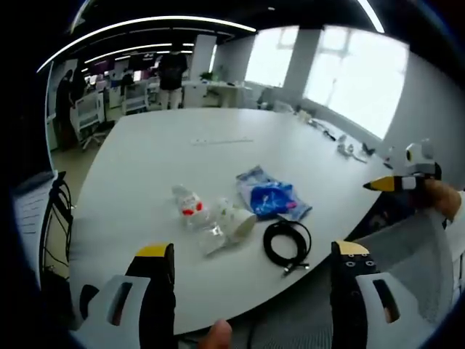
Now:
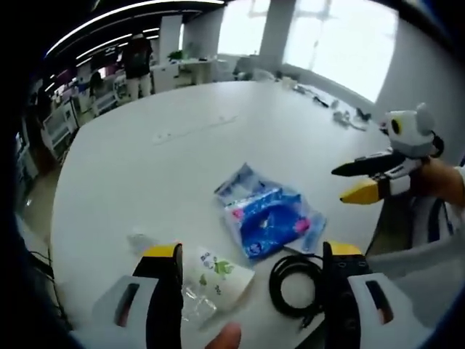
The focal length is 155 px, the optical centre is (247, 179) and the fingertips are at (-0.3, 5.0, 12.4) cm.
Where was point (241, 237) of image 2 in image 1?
[250, 201]
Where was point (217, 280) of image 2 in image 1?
[233, 211]
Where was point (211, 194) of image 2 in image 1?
[232, 179]
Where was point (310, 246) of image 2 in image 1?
[295, 218]
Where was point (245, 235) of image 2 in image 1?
[252, 201]
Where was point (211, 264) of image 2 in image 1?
[231, 205]
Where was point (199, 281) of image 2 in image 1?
[221, 212]
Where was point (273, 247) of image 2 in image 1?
[270, 213]
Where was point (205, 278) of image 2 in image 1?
[225, 211]
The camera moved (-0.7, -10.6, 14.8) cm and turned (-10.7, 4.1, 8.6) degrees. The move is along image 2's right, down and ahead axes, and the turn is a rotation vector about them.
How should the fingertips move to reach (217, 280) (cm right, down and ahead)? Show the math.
In image 1: (233, 211)
Lens distortion: too large to triangulate
Depth: about 15.1 cm
Right of the camera: about -3.5 cm
Down from the camera: about 11.8 cm
From the fingertips = (right, down, depth) - fingertips = (-3.5, 11.8, 15.1) - (-0.3, 5.0, 12.4) = (-3.2, 6.8, 2.7) cm
Would closing now pinch that exact spot? no
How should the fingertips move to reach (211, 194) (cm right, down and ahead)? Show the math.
In image 1: (232, 179)
Lens distortion: small
Without the rotation = (232, 179) rotated by (10.7, -4.1, -8.6) degrees = (218, 153)
Parallax in y = 153 - 194 = -41 px
Pixels from centre = 153 - 179 = -26 px
Depth = (focal length * move down - pixels from centre * move ahead) / parallax = (155 * (-10.6) - (-26) * 14.8) / (-41) = (-1643 - (-384.8)) / (-41) = -1258.2 / (-41) = 30.7 cm
Right of the camera: about -7.4 cm
Down from the camera: about 3.0 cm
From the fingertips = (right, down, depth) - fingertips = (-7.4, 3.0, 30.7) - (-0.3, 5.0, 12.4) = (-7.1, -2.0, 18.3) cm
Would closing now pinch that exact spot? no
